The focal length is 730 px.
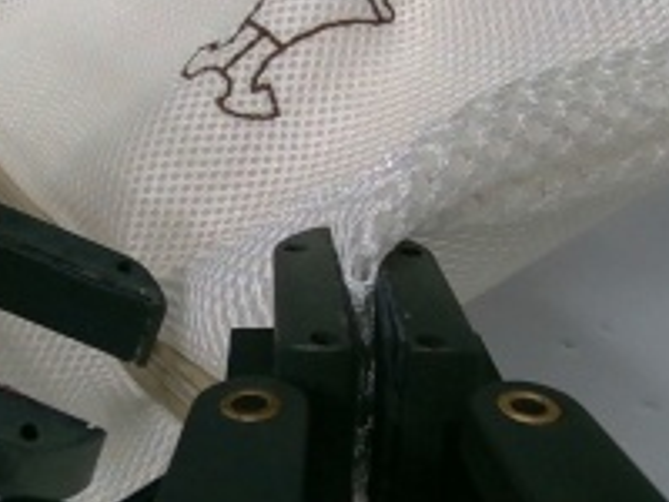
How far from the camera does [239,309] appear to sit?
14.2 cm

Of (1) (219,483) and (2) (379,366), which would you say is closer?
(1) (219,483)

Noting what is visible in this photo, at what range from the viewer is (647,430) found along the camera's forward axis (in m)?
0.172

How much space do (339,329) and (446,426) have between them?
0.051 feet

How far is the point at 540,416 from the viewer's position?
6.9 cm

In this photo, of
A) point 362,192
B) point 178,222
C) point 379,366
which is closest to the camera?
point 379,366

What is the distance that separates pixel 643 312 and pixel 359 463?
12.3cm

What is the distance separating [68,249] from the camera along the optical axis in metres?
0.155

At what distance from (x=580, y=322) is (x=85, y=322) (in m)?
0.121

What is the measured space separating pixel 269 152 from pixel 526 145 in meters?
0.127

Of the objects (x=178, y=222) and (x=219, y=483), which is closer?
(x=219, y=483)

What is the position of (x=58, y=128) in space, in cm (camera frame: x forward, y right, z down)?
(27.5, -10.7, -4.7)

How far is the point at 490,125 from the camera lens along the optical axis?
0.114m

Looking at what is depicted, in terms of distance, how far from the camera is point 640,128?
0.391ft

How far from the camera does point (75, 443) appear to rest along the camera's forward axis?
0.422 ft

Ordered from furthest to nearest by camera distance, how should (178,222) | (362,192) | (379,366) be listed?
(178,222), (362,192), (379,366)

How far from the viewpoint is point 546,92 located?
4.56 inches

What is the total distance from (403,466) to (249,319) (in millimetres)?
64

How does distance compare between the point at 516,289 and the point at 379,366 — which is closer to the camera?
the point at 379,366

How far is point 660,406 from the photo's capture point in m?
0.173

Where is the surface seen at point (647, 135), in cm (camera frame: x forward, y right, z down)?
(12.2, 5.0, -1.9)

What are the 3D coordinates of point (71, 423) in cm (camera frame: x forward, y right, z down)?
(13.1, -4.9, 3.2)

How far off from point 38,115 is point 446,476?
0.847 ft
